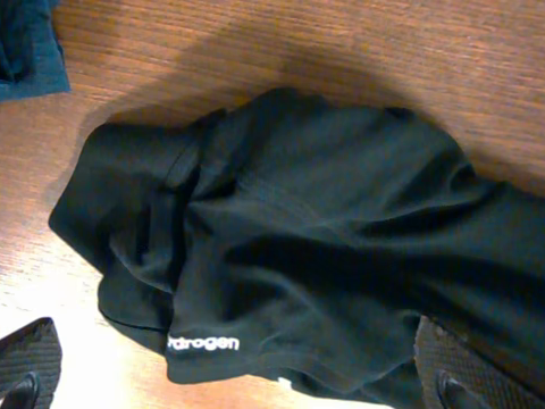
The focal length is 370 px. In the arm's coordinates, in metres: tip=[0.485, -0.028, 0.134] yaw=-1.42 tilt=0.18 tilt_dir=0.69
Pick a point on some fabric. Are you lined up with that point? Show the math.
Fabric: pixel (288, 225)
Spot straight below the gripper: (258, 209)
Error right in the picture ≈ 0.017 m
Error up in the picture ≈ -0.013 m
Picture right, in the arm's axes = (cos(yaw), sin(yaw)) = (cos(-1.42), sin(-1.42)) = (0.150, -0.989)
Picture up, in the arm's axes = (-sin(yaw), cos(yaw)) = (0.989, 0.150)
Move = error right × picture right + error up × picture up = 0.017 × (0.150, -0.989) + (-0.013) × (0.989, 0.150) = (-0.010, -0.019) m
Goal = tip + move = (0.485, -0.028) + (-0.010, -0.019) = (0.475, -0.047) m
Length of the move = √((-0.010)² + (-0.019)²) = 0.021 m
Lined up (within 0.02 m)? 0.021 ≥ 0.02, so no
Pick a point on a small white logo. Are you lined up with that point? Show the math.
Small white logo: pixel (212, 342)
Spot straight below the gripper: (258, 209)
Error right in the picture ≈ -0.023 m
Error up in the picture ≈ -0.080 m
Picture right, in the arm's axes = (cos(yaw), sin(yaw)) = (cos(-1.42), sin(-1.42)) = (0.150, -0.989)
Picture up, in the arm's axes = (-sin(yaw), cos(yaw)) = (0.989, 0.150)
Move = error right × picture right + error up × picture up = -0.023 × (0.150, -0.989) + (-0.080) × (0.989, 0.150) = (-0.083, 0.011) m
Goal = tip + move = (0.485, -0.028) + (-0.083, 0.011) = (0.402, -0.017) m
Length of the move = √((-0.083)² + 0.011²) = 0.084 m
Lined up (within 0.02 m)? 0.084 ≥ 0.02, so no
